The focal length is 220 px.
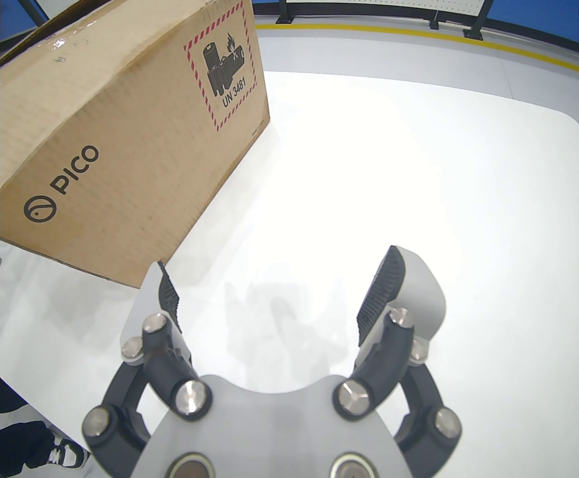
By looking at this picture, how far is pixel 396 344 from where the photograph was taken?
6.9 cm

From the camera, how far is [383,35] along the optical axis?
61.15 inches

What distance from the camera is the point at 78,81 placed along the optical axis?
137mm

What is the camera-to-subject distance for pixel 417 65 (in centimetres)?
137.4

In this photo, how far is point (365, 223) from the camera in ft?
0.833

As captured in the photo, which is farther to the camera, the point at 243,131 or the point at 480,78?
the point at 480,78

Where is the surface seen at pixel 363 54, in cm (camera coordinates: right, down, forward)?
(58.3, -130.8, 148.1)

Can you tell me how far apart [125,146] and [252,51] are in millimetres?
182

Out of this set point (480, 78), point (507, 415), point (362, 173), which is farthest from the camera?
point (480, 78)

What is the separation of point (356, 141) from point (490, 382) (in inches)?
11.92

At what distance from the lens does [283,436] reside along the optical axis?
0.049 meters

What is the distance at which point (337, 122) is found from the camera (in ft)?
1.053

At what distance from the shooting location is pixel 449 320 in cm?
20.3

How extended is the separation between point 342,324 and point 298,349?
0.161ft

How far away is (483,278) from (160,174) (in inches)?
13.34

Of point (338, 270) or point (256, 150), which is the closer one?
point (338, 270)

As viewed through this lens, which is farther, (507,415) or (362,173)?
(362,173)

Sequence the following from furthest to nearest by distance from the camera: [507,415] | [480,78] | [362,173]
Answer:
[480,78]
[362,173]
[507,415]

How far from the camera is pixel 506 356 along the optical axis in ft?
0.601

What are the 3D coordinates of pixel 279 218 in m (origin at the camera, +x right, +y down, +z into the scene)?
(-0.005, -0.020, 0.270)

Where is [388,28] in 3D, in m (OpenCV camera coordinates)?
(0.844, -1.651, 1.588)

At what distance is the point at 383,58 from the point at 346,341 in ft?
6.359

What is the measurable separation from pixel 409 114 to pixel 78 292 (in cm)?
51.1
